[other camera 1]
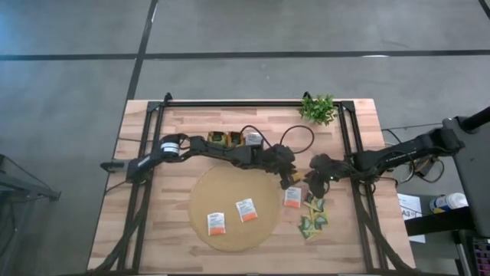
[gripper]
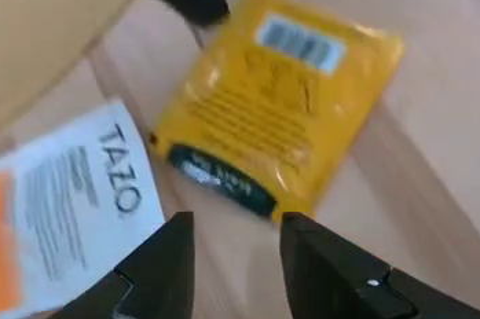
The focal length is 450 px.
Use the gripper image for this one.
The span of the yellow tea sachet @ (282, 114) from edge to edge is 6.4 cm.
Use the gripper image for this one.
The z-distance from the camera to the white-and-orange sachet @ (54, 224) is 16.6 cm.
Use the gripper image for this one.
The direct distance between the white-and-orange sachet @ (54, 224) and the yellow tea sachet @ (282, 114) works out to 9.2 cm.
